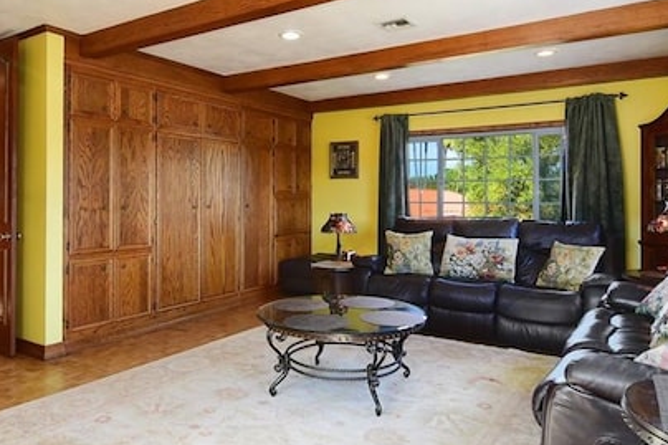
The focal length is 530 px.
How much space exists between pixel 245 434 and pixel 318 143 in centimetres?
479

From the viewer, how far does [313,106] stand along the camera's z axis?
6.82 m

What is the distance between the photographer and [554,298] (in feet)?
13.8

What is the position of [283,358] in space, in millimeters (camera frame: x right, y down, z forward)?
(-322, 844, 3383)

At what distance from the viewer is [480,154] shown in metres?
6.00

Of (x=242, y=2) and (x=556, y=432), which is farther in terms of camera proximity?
(x=242, y=2)

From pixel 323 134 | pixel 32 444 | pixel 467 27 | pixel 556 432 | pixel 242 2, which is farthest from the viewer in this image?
pixel 323 134

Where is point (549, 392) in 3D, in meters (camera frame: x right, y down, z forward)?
(0.82, 0.65, 2.14)

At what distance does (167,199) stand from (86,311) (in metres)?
1.25

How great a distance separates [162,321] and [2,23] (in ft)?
9.09

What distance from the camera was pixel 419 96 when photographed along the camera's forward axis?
19.8 ft

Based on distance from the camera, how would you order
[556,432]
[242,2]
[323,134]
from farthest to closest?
[323,134] → [242,2] → [556,432]

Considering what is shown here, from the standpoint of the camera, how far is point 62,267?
158 inches

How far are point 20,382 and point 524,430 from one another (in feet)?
9.96

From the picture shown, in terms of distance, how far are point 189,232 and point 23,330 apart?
1.66 metres

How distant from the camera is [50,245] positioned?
12.9 feet

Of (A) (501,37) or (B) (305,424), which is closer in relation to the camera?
(B) (305,424)

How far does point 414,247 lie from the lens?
17.0 ft

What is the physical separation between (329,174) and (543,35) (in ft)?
11.6

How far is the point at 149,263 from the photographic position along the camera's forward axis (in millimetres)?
4764

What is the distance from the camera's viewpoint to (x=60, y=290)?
13.1 ft

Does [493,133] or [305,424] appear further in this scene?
[493,133]

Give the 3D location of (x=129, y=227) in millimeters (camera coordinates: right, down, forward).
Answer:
(-1780, 40, 4555)
